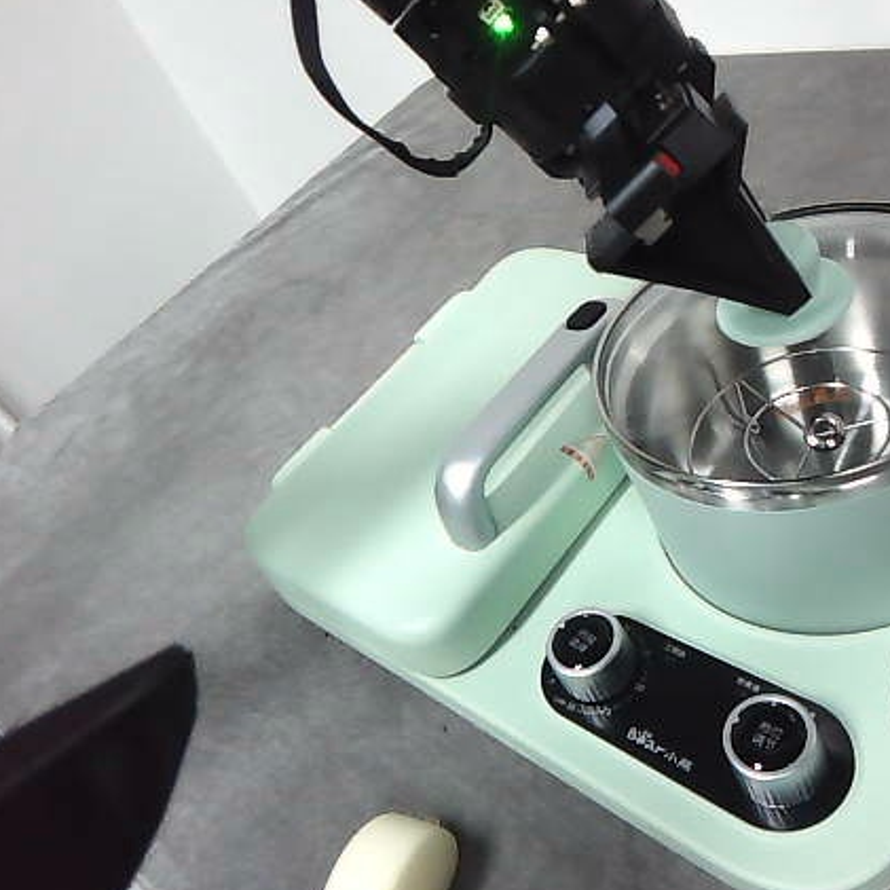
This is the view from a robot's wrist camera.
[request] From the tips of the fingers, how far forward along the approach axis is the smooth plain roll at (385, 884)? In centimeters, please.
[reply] Estimated 18.8 centimeters.
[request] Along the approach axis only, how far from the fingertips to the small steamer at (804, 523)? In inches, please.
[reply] About 7.4 inches along the axis.
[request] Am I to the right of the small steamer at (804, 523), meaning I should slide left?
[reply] No.
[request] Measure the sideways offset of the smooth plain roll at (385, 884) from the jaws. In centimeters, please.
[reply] Best guess: 6.4 centimeters to the left.
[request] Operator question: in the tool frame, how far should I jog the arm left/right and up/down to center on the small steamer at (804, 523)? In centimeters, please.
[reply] Move the gripper 8.8 centimeters to the right and 7.0 centimeters down.
